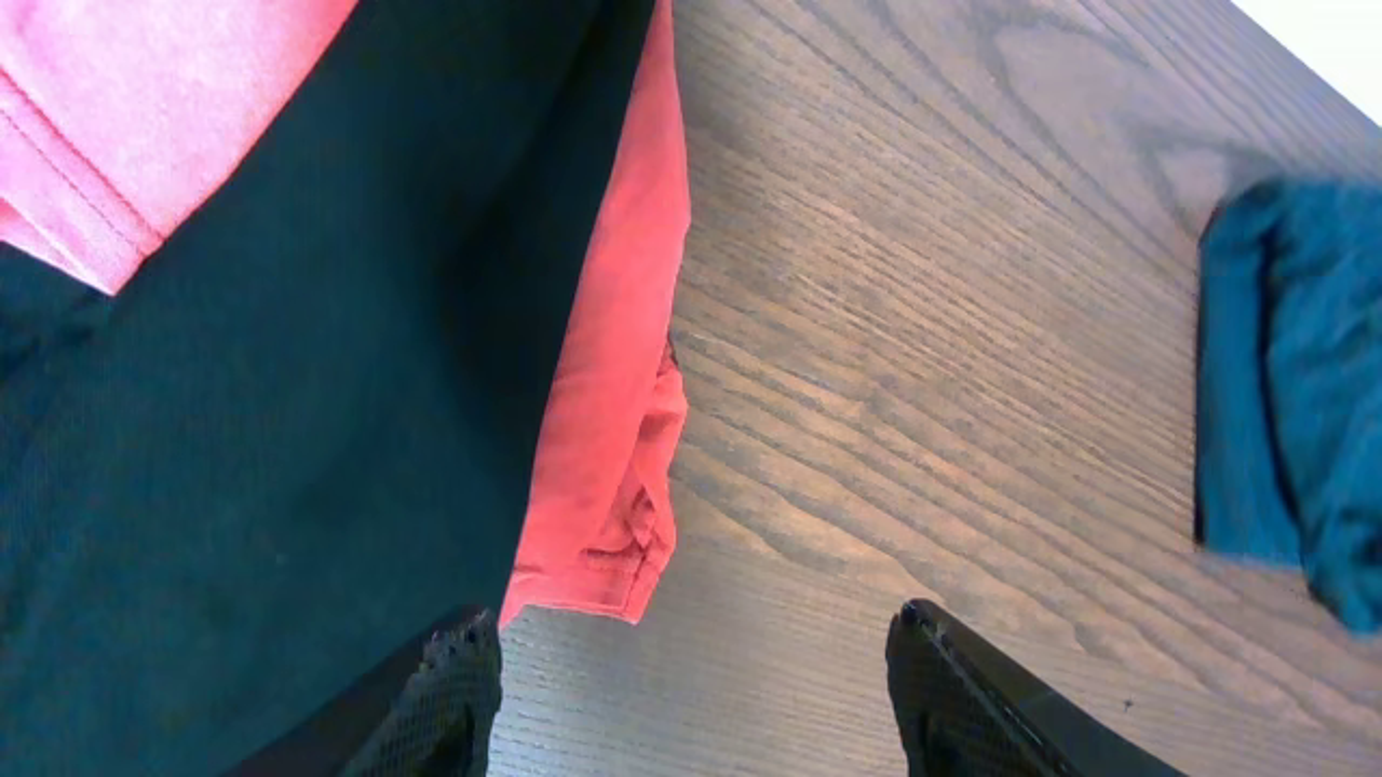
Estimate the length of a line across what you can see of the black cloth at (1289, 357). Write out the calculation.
Actual size ≈ 20.7 cm
Opposite edges: (1289, 182), (1289, 562)
Size in the image = 562 − 182 = 380 px
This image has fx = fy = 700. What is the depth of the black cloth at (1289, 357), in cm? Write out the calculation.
Depth = focal length × actual size / size in the image = 700 × 20.7 / 380 = 38.1 cm
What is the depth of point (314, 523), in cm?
19.8
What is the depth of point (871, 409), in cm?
29.2
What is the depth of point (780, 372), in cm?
27.7
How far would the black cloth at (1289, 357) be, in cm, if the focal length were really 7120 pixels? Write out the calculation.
Depth = focal length × actual size / size in the image = 7120 × 20.7 / 380 = 387.9 cm
